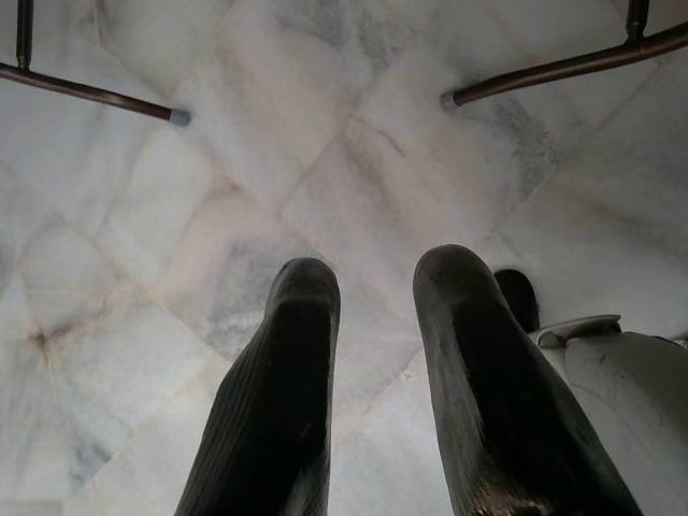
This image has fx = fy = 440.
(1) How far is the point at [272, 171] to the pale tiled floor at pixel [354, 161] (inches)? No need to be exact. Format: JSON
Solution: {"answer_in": 5}
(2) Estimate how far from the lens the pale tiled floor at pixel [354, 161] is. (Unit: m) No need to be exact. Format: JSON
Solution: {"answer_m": 0.70}
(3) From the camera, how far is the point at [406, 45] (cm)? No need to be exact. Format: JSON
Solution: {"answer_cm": 68}
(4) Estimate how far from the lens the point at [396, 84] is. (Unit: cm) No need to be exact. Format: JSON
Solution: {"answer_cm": 68}
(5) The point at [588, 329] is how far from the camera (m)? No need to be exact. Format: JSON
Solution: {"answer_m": 0.29}
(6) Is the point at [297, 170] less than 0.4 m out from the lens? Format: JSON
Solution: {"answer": false}
